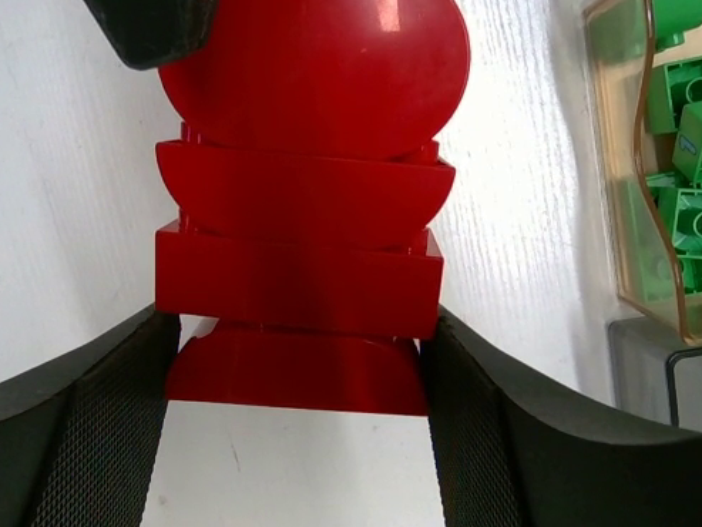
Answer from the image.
Operator: So how far away from us is the point at x=480, y=477 in this picture? Round it.
Robot: About 0.10 m.
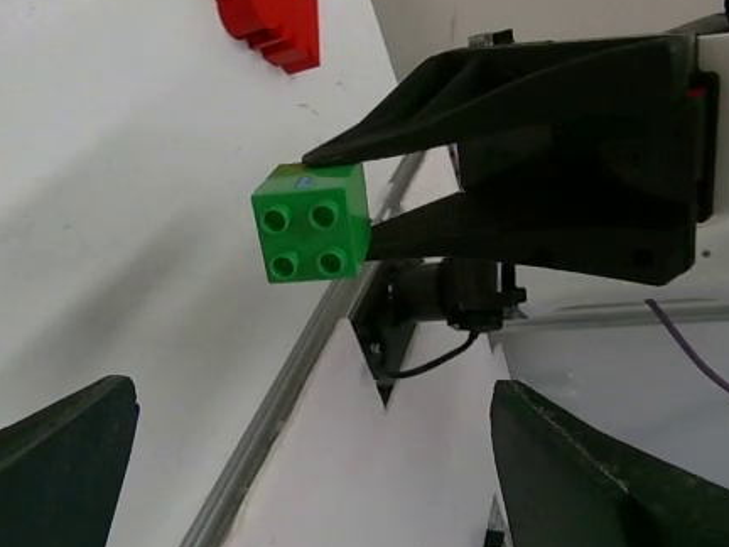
Operator: So how far away from us is the point at x=247, y=56 in this picture? Round it.
Robot: About 0.53 m.
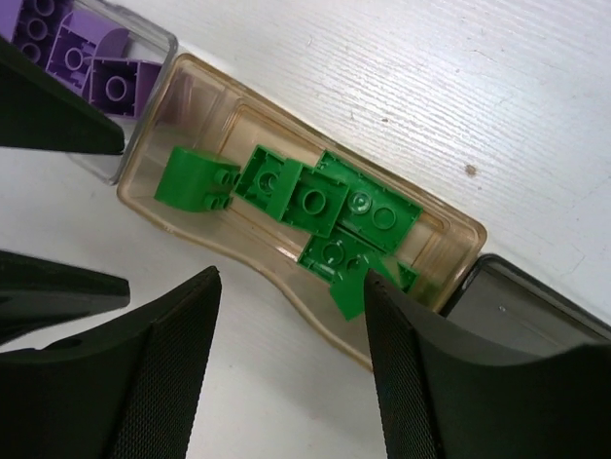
Operator: So how far away from us is the point at x=483, y=38 in this picture? Round it.
Robot: About 0.20 m.
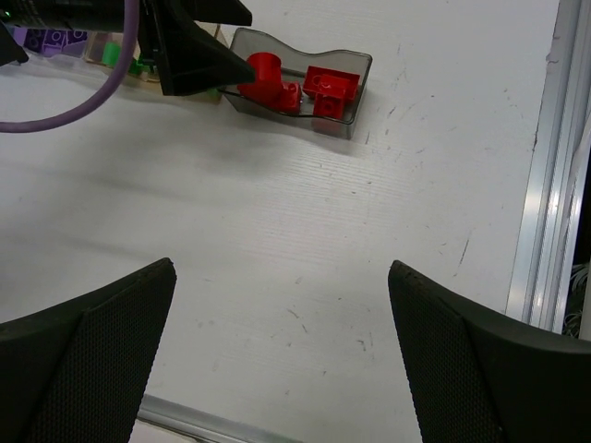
Operator: So how far away from us is the point at x=165, y=251 in this picture? Round it.
Robot: About 0.47 m.
